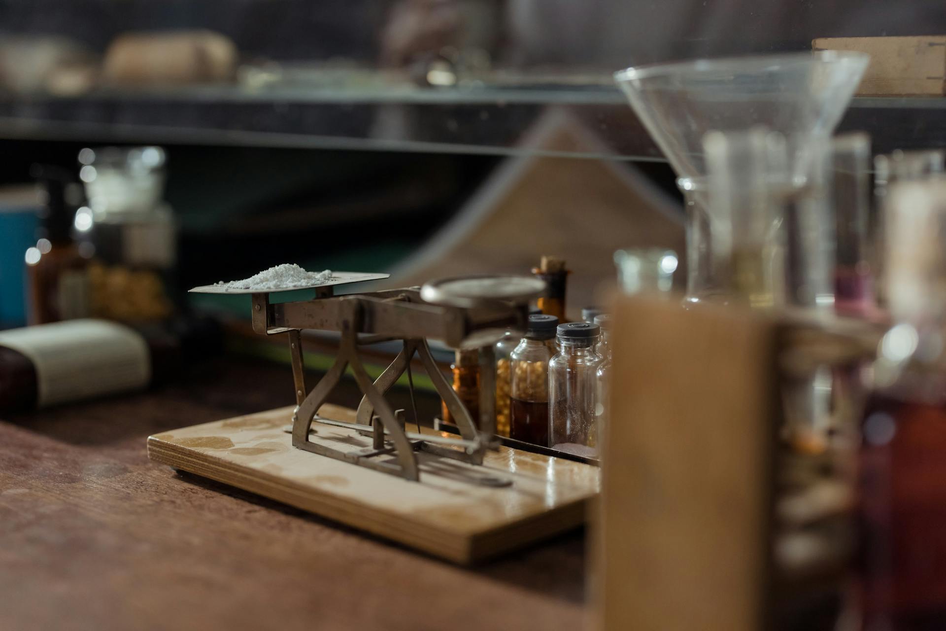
- From where this photo was taken, how far away is the vintage balance scale? Tell me briefly.
- 0.704 m or so.
- I want to know how far the metal scale lever is from the camera. Tell me briefly.
- 0.653 m or so.
- Is the spot at (908, 417) further away from the camera than the wooden block at (390, 496)?
- no
